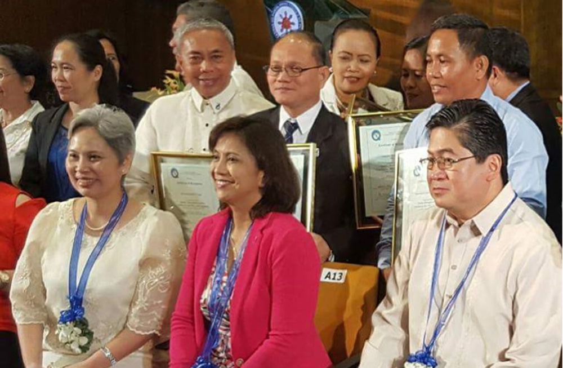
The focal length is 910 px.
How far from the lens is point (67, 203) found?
3.20 m

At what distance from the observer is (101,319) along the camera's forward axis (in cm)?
303

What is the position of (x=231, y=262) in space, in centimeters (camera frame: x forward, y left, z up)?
(276, 15, -24)

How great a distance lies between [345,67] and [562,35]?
0.82 m

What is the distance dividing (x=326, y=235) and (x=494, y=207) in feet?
2.84

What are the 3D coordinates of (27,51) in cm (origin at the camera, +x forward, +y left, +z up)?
(434, 121, 63)

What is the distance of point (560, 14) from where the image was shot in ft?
11.1

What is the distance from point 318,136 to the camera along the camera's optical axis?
321 cm

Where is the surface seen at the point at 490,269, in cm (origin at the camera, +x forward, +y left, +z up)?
(239, -55, -22)

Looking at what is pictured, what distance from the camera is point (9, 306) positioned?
343 centimetres

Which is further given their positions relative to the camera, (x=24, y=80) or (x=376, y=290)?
(x=24, y=80)

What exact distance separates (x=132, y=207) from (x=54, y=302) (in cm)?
41

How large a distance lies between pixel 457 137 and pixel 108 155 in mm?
1260

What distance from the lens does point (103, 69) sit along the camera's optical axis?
3.88 m

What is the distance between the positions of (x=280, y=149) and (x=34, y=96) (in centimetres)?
192

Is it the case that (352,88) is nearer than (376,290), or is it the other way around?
(376,290)

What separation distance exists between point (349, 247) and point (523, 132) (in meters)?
0.76

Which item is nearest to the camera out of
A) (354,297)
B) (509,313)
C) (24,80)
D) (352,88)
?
(509,313)

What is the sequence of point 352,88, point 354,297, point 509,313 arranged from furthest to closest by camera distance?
point 352,88
point 354,297
point 509,313

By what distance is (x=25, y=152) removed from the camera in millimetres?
4000

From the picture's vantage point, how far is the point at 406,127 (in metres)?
3.18

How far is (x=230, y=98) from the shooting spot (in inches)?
139
